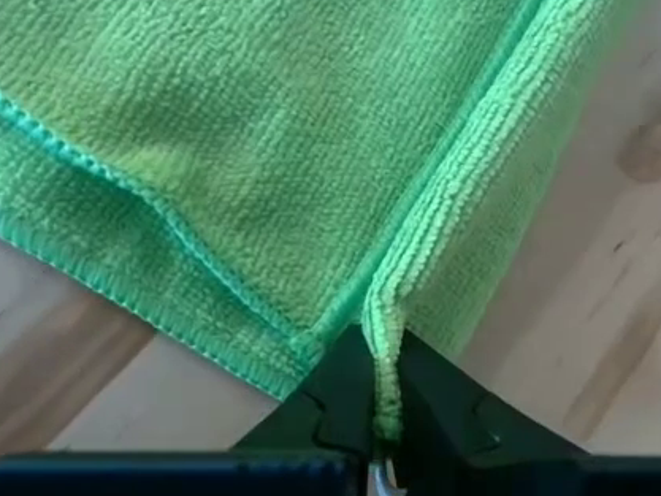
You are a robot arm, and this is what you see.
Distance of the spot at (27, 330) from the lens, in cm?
10.4 centimeters
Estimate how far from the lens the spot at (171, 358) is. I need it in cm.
11.1 centimeters
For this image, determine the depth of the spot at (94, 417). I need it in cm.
10.5 centimeters
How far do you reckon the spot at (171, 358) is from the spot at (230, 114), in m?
0.055 meters
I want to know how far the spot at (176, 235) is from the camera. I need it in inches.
4.3 inches
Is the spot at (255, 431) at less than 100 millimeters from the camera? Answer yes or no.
yes
